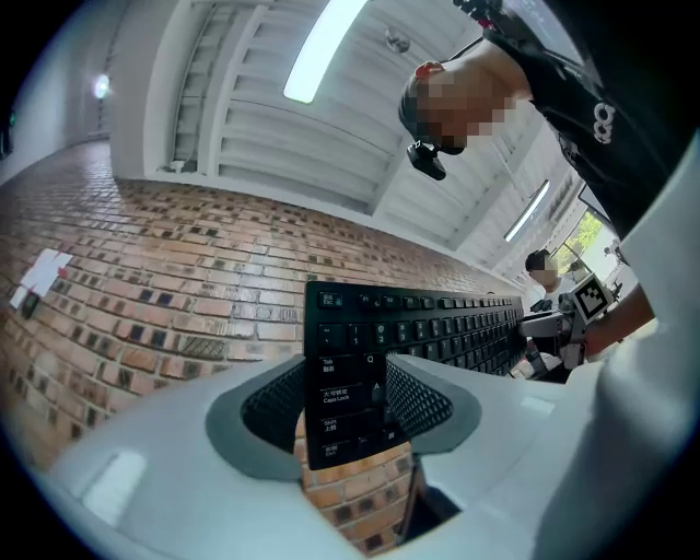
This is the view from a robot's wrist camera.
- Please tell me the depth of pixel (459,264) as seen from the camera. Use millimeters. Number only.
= 1883
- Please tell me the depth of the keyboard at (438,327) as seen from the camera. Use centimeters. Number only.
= 12.2
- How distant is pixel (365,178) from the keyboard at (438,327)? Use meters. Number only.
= 1.716
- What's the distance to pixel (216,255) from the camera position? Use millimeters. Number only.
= 525
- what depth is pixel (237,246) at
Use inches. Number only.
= 23.9
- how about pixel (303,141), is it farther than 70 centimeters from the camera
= Yes
